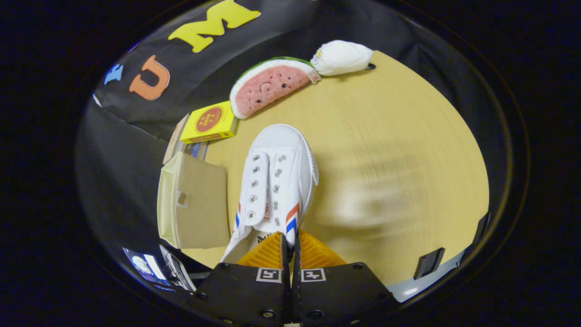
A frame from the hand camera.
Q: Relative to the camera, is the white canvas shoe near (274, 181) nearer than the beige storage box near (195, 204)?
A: Yes.
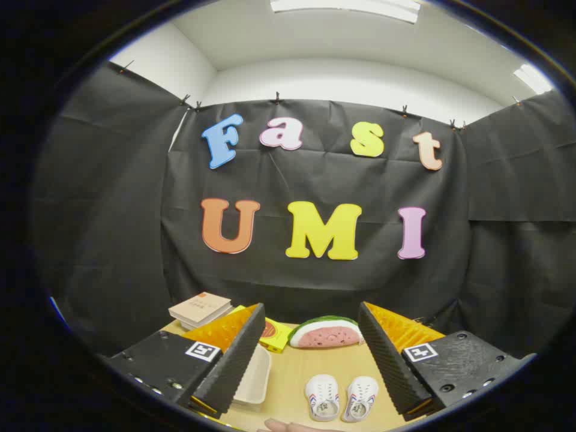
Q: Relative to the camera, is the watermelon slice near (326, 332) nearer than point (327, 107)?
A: Yes.
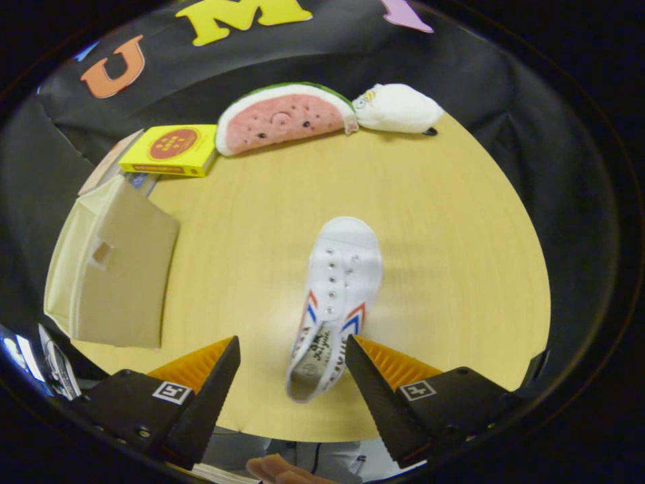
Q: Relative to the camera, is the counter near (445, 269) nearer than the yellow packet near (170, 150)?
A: Yes.
